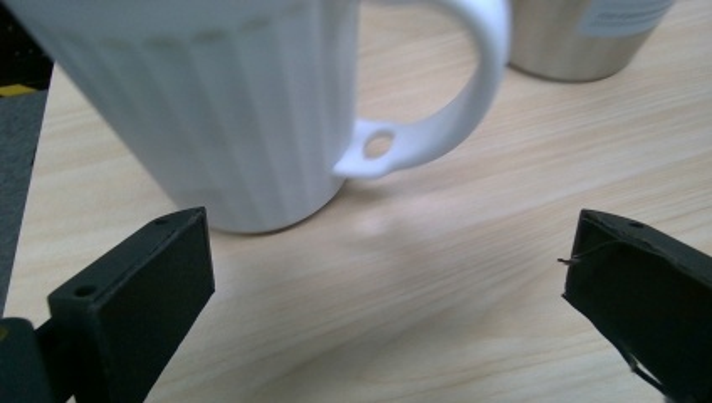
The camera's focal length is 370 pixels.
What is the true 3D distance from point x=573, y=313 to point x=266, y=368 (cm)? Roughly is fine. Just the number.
10

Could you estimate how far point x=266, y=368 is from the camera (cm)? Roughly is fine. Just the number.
12

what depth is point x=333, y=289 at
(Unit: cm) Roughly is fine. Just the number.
13

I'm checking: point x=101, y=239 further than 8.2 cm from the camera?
yes

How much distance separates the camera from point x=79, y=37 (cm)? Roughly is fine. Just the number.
7

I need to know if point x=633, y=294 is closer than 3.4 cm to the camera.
no

